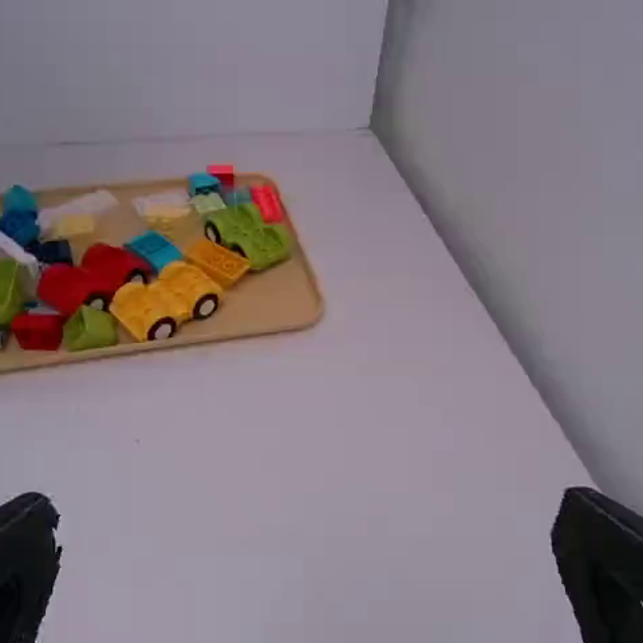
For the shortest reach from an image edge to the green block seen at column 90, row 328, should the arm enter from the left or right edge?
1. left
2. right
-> 1. left
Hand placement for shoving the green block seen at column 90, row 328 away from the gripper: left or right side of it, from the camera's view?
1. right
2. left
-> 1. right
